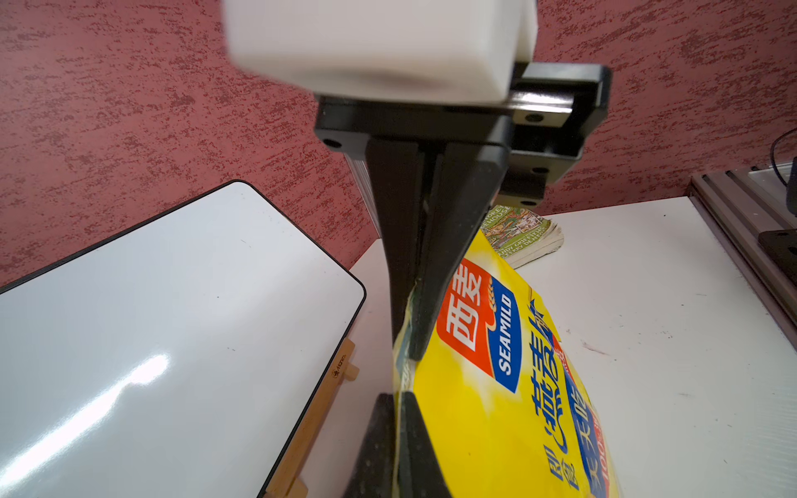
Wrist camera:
the wooden stand at <280, 481> vertical offset from gripper line, gripper frame: 9.7 inches down
the wooden stand at <280, 481> lateral offset from the jaws: 4.7 inches to the left
the wooden stand at <280, 481> distance along gripper axis: 3.7 inches
